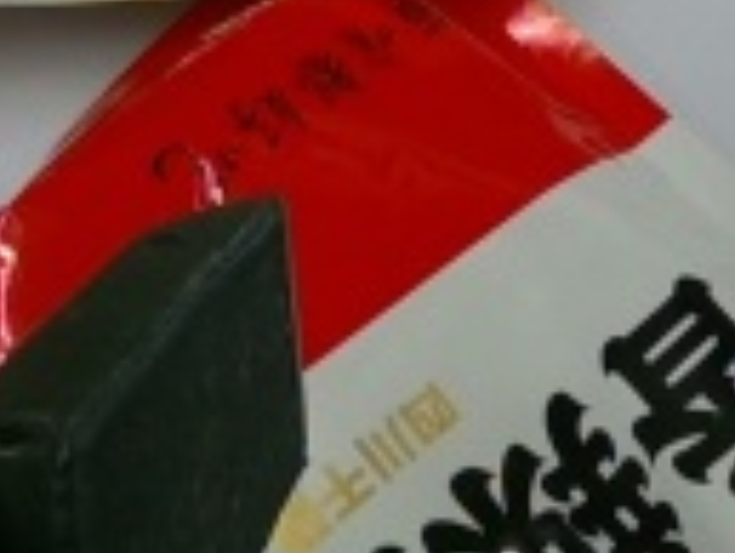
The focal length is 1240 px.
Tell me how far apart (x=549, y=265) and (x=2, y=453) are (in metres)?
0.10

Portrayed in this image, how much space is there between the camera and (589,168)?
0.555 feet

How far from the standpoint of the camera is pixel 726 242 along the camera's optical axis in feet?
0.57

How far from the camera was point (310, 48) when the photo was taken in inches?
6.62

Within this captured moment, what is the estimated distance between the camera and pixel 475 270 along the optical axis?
0.16 meters

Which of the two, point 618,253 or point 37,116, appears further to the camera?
point 37,116

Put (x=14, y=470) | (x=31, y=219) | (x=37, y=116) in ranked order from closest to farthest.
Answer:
1. (x=14, y=470)
2. (x=31, y=219)
3. (x=37, y=116)

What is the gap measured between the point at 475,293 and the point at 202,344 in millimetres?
76

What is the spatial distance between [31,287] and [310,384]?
0.03 m

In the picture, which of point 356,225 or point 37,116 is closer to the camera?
point 356,225

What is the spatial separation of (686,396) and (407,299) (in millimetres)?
38

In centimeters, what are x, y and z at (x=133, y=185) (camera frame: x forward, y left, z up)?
(15.0, 2.6, 1.1)

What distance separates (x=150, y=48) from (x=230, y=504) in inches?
4.38

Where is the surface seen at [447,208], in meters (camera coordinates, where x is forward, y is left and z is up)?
(0.159, -0.011, 0.009)

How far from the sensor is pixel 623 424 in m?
0.15

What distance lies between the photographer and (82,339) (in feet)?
0.26

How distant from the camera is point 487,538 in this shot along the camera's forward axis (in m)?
0.14

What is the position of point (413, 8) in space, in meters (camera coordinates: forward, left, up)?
(0.181, -0.007, 0.039)

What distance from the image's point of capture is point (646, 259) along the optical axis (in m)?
0.16

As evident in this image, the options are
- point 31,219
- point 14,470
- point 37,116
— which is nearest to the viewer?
point 14,470

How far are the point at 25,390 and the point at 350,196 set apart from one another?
0.283 ft

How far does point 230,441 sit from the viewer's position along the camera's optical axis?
0.09 metres
